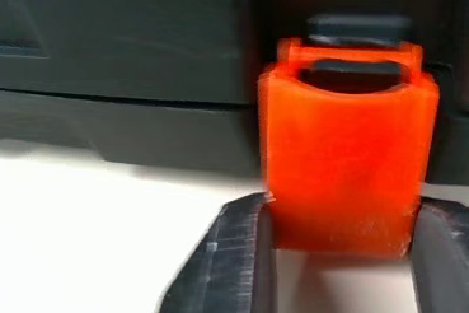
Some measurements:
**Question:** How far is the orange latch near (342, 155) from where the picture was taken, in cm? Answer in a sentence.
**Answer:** The camera sees the orange latch near (342, 155) at a depth of 8.4 cm.

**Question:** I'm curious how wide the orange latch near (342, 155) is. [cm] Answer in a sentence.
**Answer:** The real width of the orange latch near (342, 155) is roughly 2.9 cm.

